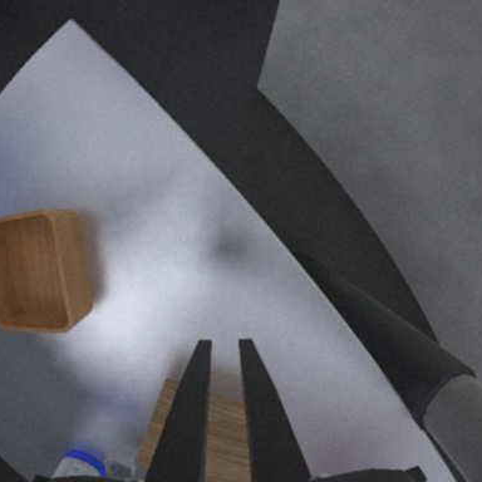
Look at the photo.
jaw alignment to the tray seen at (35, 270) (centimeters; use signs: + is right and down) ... [-16.9, -0.9]
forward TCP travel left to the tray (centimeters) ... 9.3
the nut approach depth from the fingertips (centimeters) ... 7.7
